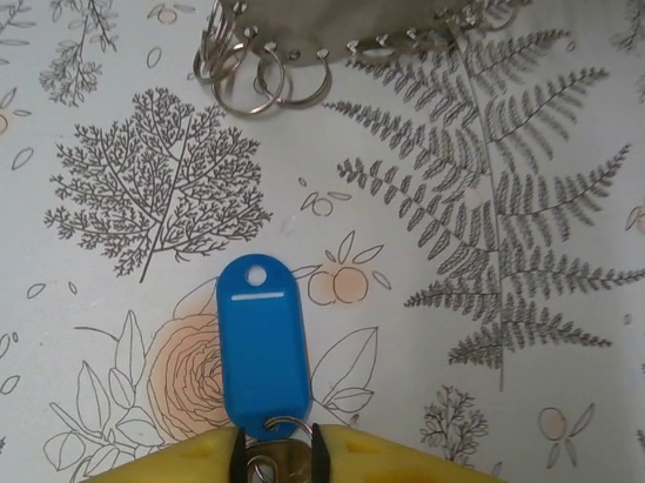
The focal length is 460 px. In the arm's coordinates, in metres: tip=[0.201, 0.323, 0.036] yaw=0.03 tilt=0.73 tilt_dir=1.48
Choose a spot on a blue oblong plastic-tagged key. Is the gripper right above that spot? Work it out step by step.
Blue oblong plastic-tagged key: at (261, 326)
Spot straight below the gripper: (268, 440)
Gap right in the image ~ -0.002 m
Gap up in the image ~ 0.029 m
Image right, in the arm's axes = (cos(yaw), sin(yaw)) = (cos(0.03), sin(0.03)) = (1.000, 0.030)
Image up, in the arm's axes = (-sin(yaw), cos(yaw)) = (-0.030, 1.000)
Move = gap right * image right + gap up * image up = -0.002 * (1.000, 0.030) + 0.029 * (-0.030, 1.000) = (-0.003, 0.029) m
Goal = tip + move = (0.201, 0.323) + (-0.003, 0.029) = (0.198, 0.352) m
Length of the move = sqrt((-0.003)**2 + 0.029**2) = 0.029 m
Lined up (within 0.02 m)? 0.029 >= 0.02, so no
